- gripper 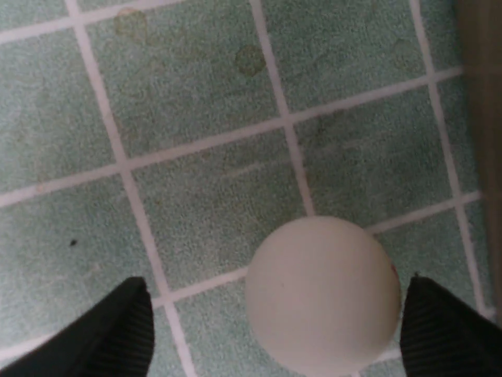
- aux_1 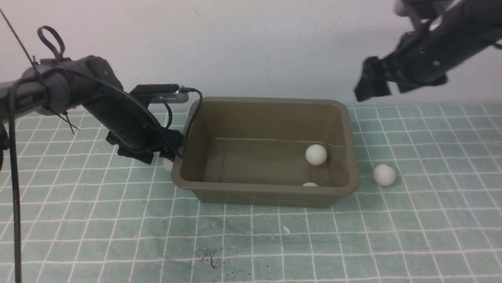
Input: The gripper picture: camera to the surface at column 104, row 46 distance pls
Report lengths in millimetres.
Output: 139
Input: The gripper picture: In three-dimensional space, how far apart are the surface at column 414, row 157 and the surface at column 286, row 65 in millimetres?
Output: 53
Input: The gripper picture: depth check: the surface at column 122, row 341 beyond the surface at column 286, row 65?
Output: No.
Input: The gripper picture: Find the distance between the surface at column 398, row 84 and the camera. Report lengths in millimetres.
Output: 155
